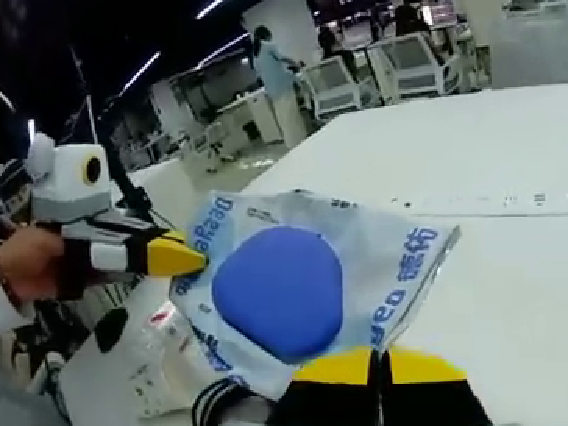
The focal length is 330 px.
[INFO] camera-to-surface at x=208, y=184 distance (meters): 4.2
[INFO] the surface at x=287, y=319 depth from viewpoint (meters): 0.2
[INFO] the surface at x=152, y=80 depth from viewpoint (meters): 5.3
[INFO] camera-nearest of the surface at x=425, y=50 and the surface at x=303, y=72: surface at x=425, y=50
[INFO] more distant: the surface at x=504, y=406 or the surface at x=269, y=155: surface at x=269, y=155
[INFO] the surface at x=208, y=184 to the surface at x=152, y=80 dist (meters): 2.7
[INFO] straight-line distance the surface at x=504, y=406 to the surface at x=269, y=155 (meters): 4.0
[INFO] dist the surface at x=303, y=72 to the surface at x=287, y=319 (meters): 3.1
